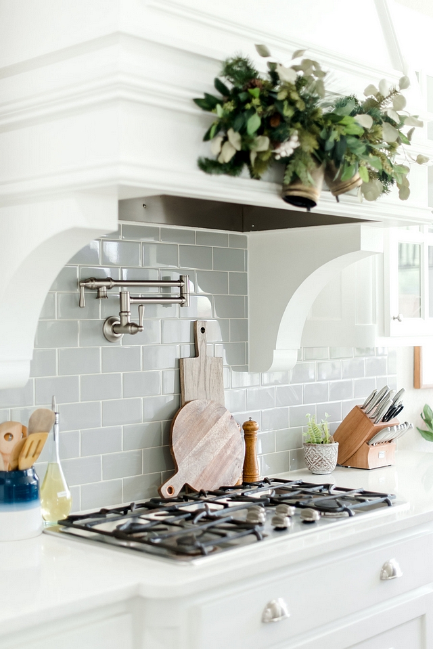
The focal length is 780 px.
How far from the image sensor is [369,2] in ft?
7.28

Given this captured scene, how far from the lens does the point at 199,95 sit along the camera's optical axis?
1.70 m

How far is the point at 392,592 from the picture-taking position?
2.18 metres

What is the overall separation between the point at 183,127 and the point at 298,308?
1112 millimetres

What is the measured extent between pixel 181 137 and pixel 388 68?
0.86 m

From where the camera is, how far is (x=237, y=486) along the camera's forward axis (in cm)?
244

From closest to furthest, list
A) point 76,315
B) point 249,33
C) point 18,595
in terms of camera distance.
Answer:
point 18,595
point 249,33
point 76,315

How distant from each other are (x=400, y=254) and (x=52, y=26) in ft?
5.08

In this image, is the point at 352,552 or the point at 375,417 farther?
the point at 375,417

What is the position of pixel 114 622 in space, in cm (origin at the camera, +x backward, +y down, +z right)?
(-163, 63, -21)

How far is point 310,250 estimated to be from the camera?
251 centimetres

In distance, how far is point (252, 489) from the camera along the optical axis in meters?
2.37

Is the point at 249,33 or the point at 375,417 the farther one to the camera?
the point at 375,417

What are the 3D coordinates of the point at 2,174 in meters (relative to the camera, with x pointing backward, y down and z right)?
(-1.82, -0.35, -0.50)

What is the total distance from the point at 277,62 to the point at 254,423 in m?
1.27

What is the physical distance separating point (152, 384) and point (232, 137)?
98cm

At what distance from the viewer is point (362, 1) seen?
86.9 inches

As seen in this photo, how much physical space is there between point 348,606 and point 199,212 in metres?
1.23

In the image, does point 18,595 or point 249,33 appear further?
point 249,33

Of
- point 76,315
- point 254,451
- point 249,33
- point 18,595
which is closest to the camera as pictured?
point 18,595

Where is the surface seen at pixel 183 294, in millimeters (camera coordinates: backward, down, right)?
(-2447, -94, -104)

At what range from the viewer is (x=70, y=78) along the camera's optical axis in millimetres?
1662

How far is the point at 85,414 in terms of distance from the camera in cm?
224
